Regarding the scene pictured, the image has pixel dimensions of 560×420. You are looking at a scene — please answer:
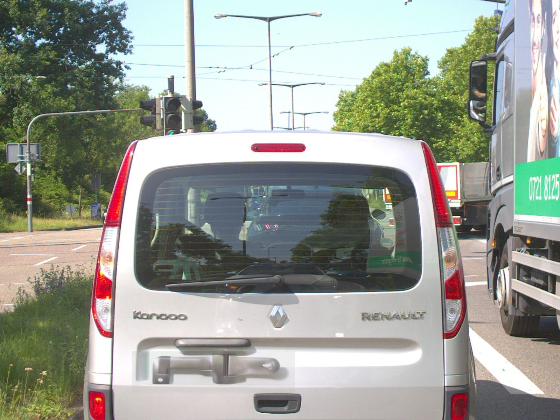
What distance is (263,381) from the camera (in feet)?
15.7

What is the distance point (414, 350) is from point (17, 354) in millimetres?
3907

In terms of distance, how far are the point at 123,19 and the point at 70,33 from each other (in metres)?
3.81

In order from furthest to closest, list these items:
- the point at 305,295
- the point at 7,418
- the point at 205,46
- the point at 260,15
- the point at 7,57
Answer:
the point at 7,57 → the point at 260,15 → the point at 205,46 → the point at 7,418 → the point at 305,295

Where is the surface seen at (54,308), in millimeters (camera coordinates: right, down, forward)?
(-2351, 1017, 12520)

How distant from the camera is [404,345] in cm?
501

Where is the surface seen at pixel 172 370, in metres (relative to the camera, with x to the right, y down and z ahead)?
(-0.45, 0.67, 5.05)

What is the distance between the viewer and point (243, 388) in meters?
5.14

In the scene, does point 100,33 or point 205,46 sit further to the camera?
point 100,33

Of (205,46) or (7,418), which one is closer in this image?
(7,418)

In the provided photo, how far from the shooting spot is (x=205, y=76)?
77.1 feet

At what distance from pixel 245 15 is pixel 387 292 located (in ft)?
181

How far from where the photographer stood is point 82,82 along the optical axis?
239ft

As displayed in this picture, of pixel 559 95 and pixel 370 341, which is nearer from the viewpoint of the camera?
pixel 370 341

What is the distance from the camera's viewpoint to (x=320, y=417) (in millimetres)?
4937

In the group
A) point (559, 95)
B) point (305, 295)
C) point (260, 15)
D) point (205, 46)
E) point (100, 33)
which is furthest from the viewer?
point (100, 33)

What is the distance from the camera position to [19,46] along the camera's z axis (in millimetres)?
70924

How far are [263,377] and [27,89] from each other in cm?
6878

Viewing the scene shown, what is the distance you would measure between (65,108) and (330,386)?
63792 millimetres

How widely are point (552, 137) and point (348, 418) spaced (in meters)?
5.74

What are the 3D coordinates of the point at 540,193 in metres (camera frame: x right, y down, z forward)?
(2.33, -0.15, 10.71)

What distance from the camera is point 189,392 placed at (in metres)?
5.12

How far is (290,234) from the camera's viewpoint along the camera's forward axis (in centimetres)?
492
